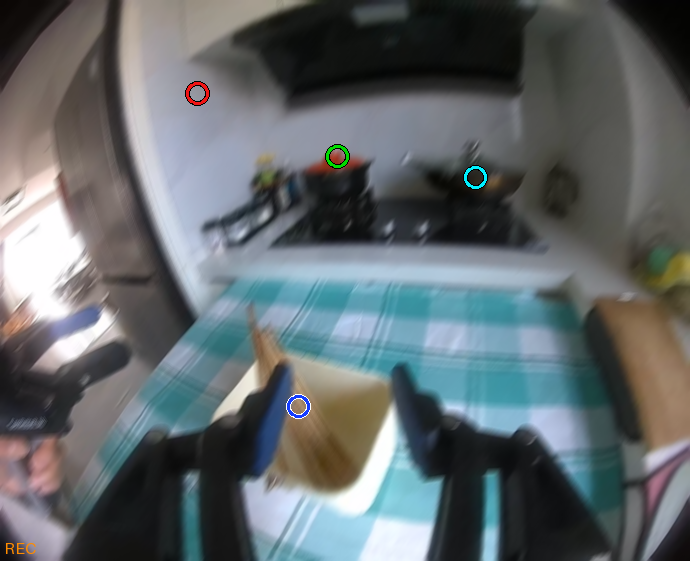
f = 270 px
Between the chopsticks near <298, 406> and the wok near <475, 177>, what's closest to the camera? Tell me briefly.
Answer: The chopsticks is nearer the lens.
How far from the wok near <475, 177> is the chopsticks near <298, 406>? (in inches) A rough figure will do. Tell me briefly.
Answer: Roughly 24 inches in a straight line.
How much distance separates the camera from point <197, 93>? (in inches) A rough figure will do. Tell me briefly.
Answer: That's 24 inches.
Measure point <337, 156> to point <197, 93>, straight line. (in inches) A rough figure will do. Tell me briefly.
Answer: Estimated: 22 inches.
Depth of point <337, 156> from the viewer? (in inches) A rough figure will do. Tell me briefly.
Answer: Point <337, 156> sits about 29 inches away.
